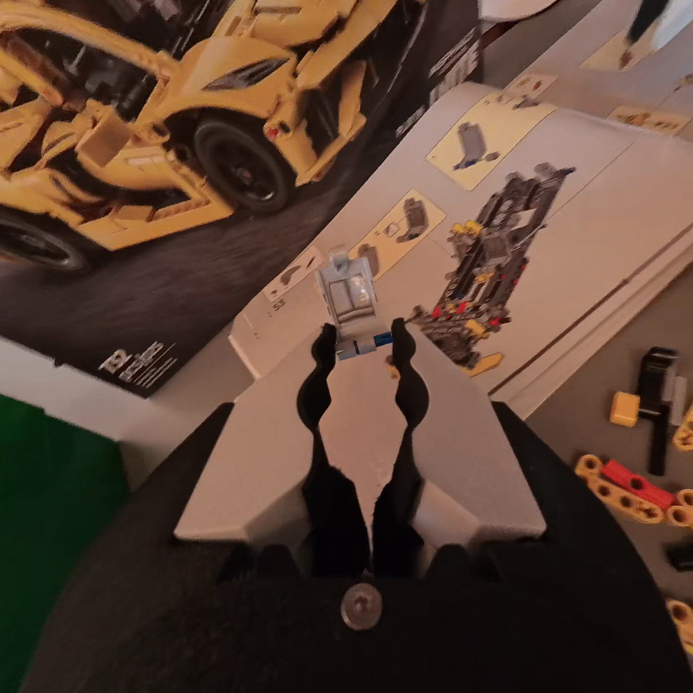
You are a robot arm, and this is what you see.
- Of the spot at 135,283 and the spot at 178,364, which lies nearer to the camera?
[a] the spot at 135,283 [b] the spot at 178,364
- a
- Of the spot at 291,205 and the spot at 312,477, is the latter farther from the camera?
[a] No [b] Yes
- a
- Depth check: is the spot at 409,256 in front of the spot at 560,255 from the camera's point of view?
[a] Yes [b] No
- b
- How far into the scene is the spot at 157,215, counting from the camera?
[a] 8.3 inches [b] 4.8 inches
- a
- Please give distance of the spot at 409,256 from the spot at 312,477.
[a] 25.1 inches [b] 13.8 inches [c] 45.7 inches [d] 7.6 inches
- d
